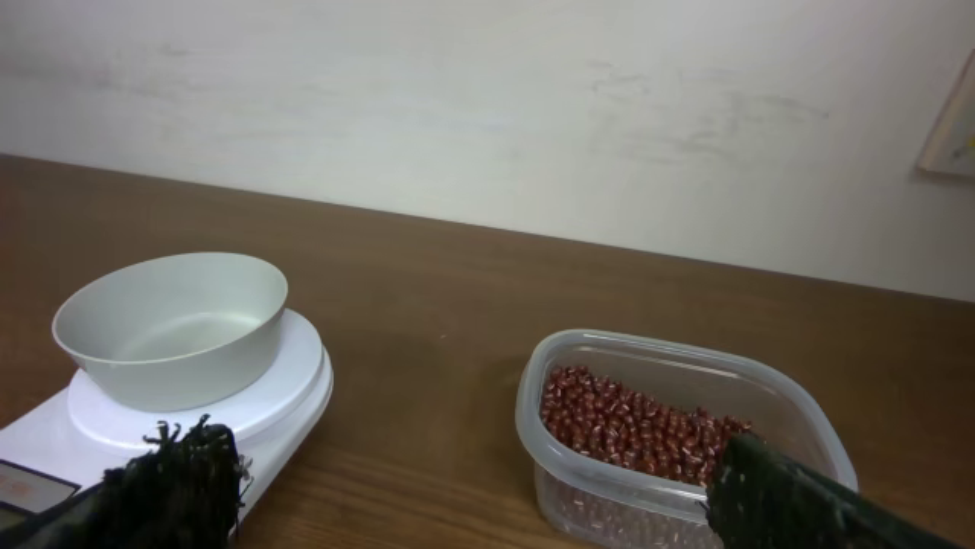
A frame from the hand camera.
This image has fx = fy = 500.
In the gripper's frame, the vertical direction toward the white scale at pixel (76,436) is down.
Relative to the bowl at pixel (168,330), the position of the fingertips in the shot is lower.
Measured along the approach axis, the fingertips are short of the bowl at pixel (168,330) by 8.4 in.
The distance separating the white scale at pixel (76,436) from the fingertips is 11.6 in.
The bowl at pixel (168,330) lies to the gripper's left.
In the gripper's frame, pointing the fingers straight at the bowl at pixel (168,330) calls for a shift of 8.5 in to the left and 4.0 in down.
